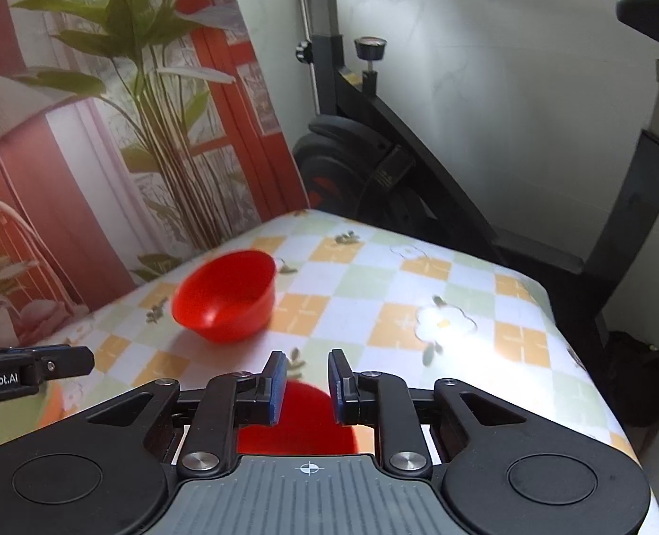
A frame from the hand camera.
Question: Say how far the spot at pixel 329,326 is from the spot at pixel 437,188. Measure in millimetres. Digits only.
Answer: 368

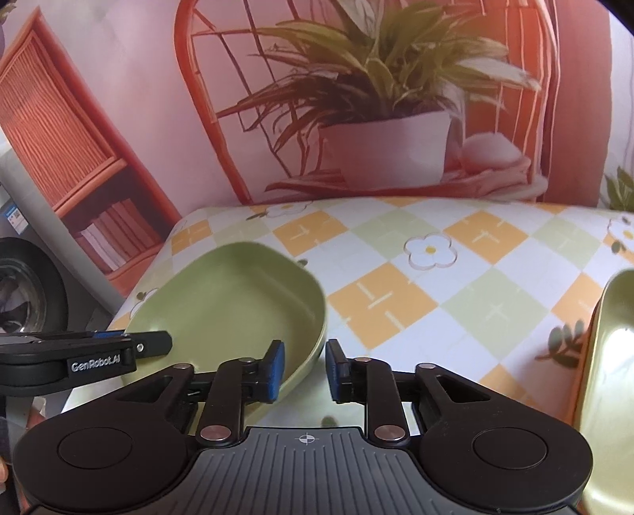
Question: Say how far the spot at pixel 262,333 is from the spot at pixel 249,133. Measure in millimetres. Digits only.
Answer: 240

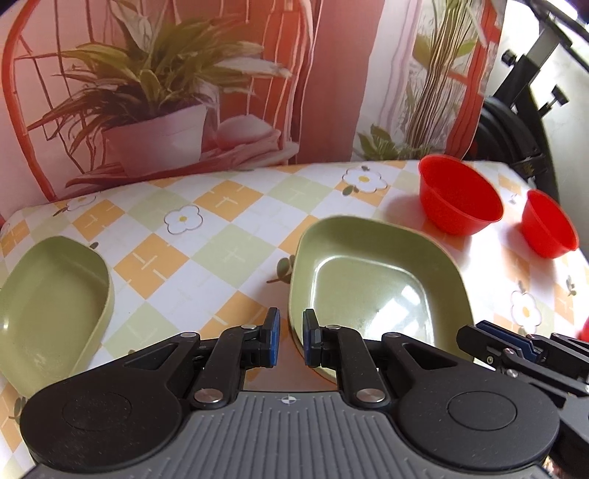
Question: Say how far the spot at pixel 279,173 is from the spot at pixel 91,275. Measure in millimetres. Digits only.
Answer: 249

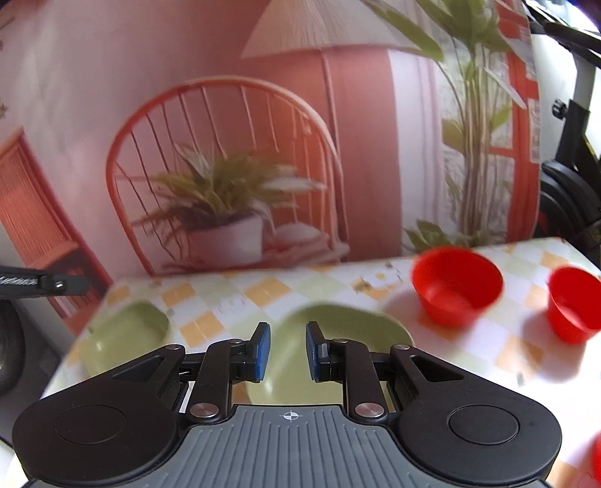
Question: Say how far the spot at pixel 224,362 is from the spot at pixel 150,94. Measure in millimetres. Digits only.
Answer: 439

